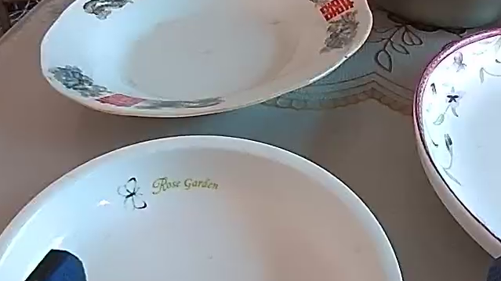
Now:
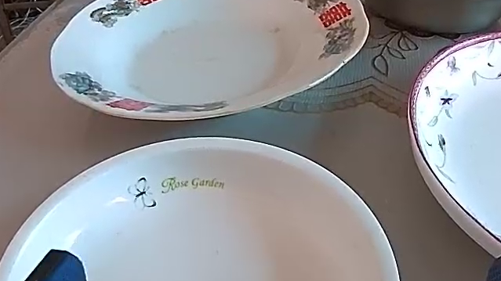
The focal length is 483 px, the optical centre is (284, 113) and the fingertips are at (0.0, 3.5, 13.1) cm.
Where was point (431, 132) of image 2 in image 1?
[438, 130]
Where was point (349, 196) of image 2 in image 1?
[349, 199]
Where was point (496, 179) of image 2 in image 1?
out of view
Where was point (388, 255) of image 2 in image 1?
[391, 262]
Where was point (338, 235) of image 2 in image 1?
[338, 239]
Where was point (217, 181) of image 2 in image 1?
[211, 182]
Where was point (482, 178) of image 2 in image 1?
[490, 180]
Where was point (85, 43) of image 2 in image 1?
[76, 35]
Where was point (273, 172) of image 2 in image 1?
[269, 173]
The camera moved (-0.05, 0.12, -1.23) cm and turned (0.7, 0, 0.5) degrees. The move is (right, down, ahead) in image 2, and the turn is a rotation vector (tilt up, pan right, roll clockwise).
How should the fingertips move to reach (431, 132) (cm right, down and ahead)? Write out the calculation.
Match in image 1: (438, 130)
Lens distortion: small
Without the rotation = (438, 130) rotated by (-0.7, 0, -0.5) degrees = (438, 135)
Disparity in x = 438 - 431 = 7 px, too small to triangulate
Depth ≈ 23.9 cm
Right of the camera ≈ 7.5 cm
Down from the camera ≈ 1.0 cm
Offset = (right, down, depth) - fingertips = (7.5, 1.0, 23.9) - (0.0, 3.5, 13.1) = (7.5, -2.5, 10.8) cm
Is that point where the fingertips would close? no
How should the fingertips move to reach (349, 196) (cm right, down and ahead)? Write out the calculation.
Match in image 1: (349, 199)
Lens distortion: small
Without the rotation = (349, 199) rotated by (-0.7, 0, -0.5) degrees = (350, 205)
Disparity in y = 205 - 196 = 9 px, too small to triangulate
Depth ≈ 18.5 cm
Right of the camera = (x - centre x) × depth / focal length = (349 - 284) × 18.5 / 483 = 2.5 cm
Down from the camera = (y - centre y) × depth / focal length = (196 - 113) × 18.5 / 483 = 3.2 cm
Offset = (right, down, depth) - fingertips = (2.5, 3.2, 18.5) - (0.0, 3.5, 13.1) = (2.5, -0.3, 5.4) cm
Is that point where the fingertips would close? no
